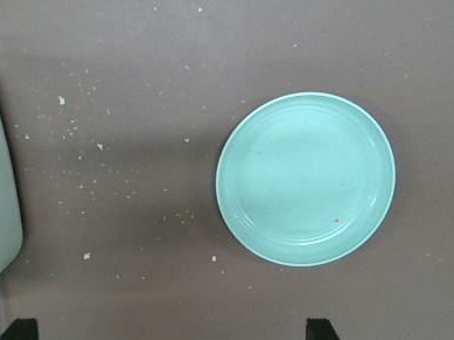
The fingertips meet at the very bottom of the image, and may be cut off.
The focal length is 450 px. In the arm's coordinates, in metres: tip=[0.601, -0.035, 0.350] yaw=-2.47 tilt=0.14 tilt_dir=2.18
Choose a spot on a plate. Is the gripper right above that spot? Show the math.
Plate: at (306, 168)
Where the gripper would land: (195, 139)
Error right in the image ~ 0.125 m
Error up in the image ~ -0.034 m
Image right, in the arm's axes = (cos(yaw), sin(yaw)) = (cos(-2.47), sin(-2.47)) = (-0.783, -0.622)
Image up, in the arm's axes = (-sin(yaw), cos(yaw)) = (0.622, -0.783)
Move = error right * image right + error up * image up = 0.125 * (-0.783, -0.622) + (-0.034) * (0.622, -0.783) = (-0.119, -0.051) m
Goal = tip + move = (0.601, -0.035) + (-0.119, -0.051) = (0.482, -0.086) m
Distance to move = sqrt((-0.119)**2 + (-0.051)**2) = 0.129 m
Lined up (within 0.02 m)? 0.129 >= 0.02, so no
